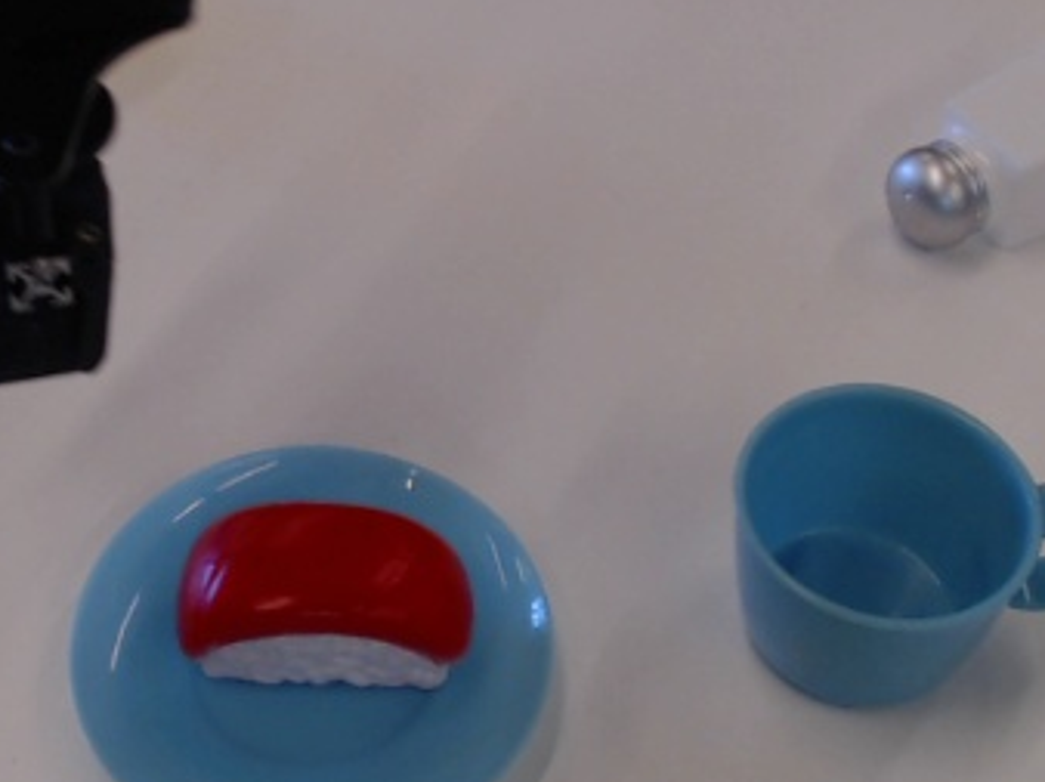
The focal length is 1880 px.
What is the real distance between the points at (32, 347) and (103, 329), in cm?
1.6
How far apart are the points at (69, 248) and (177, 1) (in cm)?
4.9
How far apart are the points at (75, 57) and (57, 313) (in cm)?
5.1
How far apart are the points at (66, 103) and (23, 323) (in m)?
0.051
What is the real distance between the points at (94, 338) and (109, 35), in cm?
5.6
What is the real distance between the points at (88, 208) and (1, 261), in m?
0.017
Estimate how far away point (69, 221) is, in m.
0.314
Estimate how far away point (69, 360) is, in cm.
34.9
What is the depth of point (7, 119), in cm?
30.3
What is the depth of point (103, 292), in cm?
32.8
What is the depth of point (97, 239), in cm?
31.9
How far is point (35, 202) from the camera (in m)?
0.300
